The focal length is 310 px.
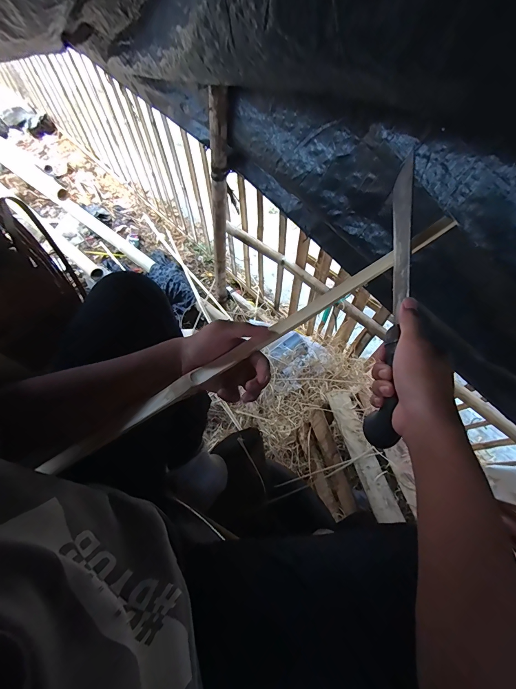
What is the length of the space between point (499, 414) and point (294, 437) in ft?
1.988

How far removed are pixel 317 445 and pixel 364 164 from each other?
0.788 m

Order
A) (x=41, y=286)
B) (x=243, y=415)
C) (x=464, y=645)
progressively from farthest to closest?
1. (x=243, y=415)
2. (x=41, y=286)
3. (x=464, y=645)

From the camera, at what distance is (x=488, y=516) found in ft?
0.812

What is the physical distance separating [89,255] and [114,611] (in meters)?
1.691

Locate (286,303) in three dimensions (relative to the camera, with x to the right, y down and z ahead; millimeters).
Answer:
(140, -205, 1540)

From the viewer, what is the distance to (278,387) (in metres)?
1.240

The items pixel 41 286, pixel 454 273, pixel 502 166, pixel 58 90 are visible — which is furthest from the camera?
pixel 58 90

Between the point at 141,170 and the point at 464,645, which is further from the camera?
the point at 141,170

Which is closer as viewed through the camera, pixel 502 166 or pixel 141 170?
pixel 502 166

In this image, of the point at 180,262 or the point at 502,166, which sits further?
the point at 180,262

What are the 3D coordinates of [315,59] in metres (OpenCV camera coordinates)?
(0.080, -0.395, 0.426)

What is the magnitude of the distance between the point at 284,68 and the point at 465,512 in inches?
24.91

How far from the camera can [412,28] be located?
0.324 m

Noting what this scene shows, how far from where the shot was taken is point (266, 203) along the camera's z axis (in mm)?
2392

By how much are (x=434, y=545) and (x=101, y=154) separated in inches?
93.77

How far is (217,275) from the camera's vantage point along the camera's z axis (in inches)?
53.58

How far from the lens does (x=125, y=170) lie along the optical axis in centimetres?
182.8

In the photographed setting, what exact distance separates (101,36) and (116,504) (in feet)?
3.869

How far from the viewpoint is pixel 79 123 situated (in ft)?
6.112

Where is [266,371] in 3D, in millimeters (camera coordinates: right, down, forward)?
(11, 33, 383)

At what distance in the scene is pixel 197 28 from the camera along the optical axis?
530 millimetres

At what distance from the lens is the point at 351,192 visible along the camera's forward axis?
26.54 inches
